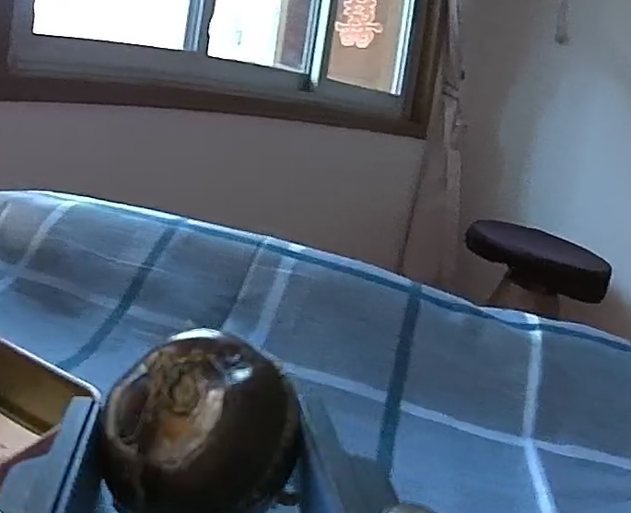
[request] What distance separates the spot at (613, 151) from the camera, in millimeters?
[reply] About 2197 mm.
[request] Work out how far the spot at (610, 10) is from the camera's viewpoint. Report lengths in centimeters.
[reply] About 209.2 cm.
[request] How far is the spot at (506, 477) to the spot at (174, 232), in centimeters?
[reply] About 32.0 cm.
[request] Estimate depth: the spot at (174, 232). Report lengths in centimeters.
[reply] About 46.2 cm.
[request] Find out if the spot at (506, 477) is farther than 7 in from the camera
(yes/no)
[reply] Yes.
